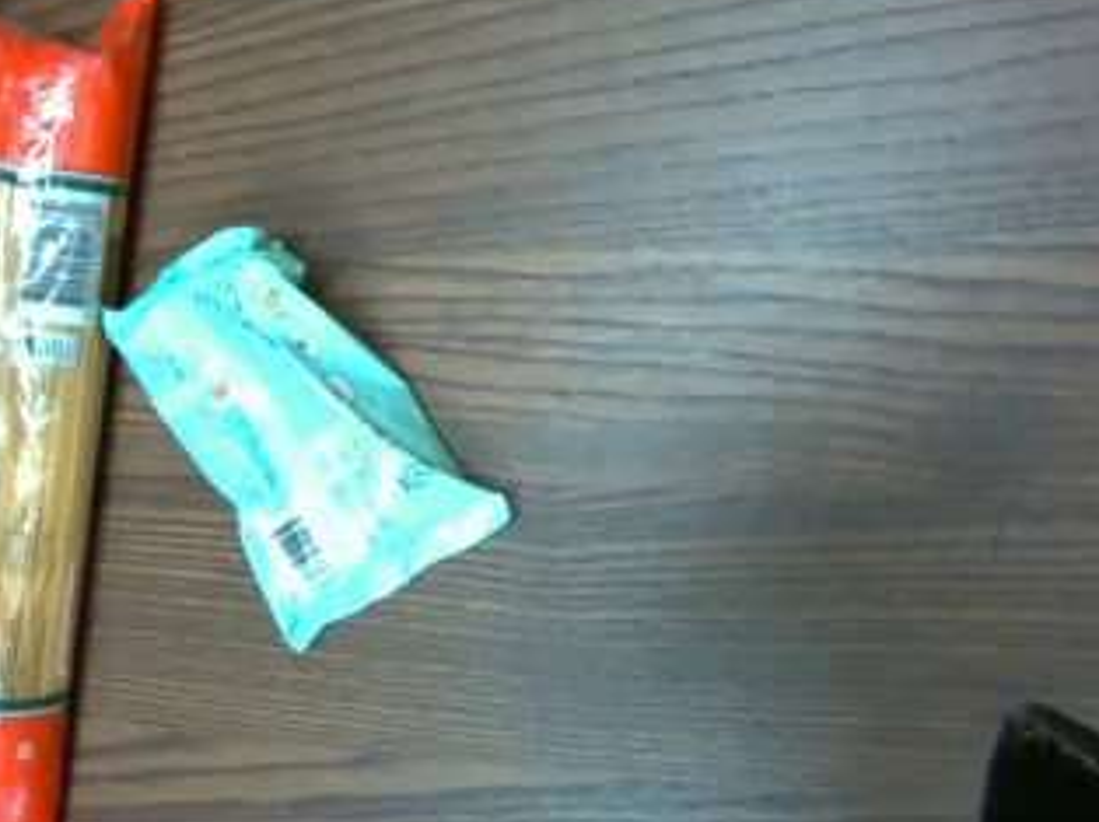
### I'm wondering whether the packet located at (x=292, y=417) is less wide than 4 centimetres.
No

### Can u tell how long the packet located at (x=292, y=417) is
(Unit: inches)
I'd guess 4.9 inches.

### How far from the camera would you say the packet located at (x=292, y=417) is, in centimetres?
35.6 centimetres from the camera.

